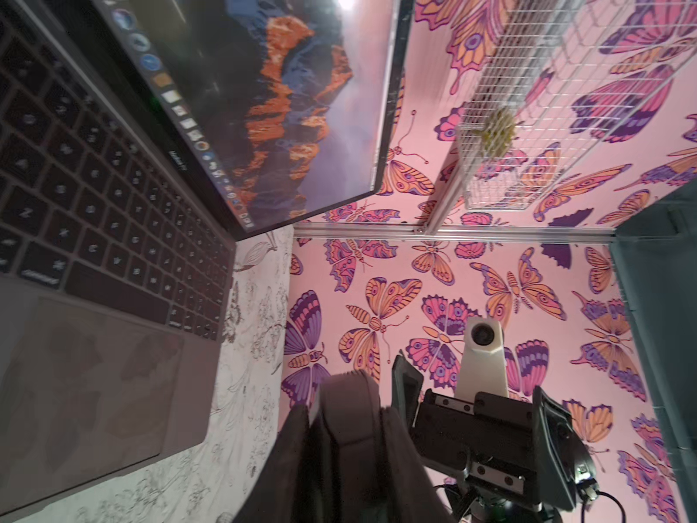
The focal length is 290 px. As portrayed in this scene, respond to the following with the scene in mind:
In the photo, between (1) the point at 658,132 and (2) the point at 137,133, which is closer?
(2) the point at 137,133

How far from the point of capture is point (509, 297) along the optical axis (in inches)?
31.91

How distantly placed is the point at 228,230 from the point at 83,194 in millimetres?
194

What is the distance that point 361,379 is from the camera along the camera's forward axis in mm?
85

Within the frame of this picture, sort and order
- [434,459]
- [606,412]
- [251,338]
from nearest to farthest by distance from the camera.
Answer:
[434,459]
[251,338]
[606,412]

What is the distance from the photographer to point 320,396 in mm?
82

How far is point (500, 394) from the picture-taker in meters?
0.288

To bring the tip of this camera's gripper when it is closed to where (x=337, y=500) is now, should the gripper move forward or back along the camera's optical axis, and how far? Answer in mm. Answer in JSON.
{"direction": "back", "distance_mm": 35}

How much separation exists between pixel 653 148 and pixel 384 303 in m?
0.632

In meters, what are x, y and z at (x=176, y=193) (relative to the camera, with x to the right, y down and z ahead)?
(-0.145, -0.053, 0.244)

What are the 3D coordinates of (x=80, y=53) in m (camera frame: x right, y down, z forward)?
(-0.144, -0.105, 0.154)

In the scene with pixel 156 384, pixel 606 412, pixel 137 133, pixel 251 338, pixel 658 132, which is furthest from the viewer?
pixel 606 412

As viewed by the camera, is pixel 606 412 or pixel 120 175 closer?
pixel 120 175

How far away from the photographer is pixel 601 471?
2.230 feet

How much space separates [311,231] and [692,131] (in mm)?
810

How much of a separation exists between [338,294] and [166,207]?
0.615 m

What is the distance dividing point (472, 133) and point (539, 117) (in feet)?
0.634

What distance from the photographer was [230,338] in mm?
391

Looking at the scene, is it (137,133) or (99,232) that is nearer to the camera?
(99,232)

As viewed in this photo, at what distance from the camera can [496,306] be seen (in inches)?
31.67

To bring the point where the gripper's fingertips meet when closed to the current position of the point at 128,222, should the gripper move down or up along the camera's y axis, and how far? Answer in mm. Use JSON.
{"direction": "up", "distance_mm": 73}

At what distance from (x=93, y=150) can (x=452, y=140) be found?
0.550 m

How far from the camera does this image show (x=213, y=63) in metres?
0.188

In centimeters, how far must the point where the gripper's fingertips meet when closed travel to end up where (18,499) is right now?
16.3

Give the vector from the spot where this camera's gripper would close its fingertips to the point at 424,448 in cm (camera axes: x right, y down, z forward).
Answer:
(6.8, 10.4, 16.4)

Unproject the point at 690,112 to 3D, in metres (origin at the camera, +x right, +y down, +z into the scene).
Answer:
(0.576, -0.235, 0.497)

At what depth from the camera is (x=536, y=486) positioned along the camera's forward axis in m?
0.228
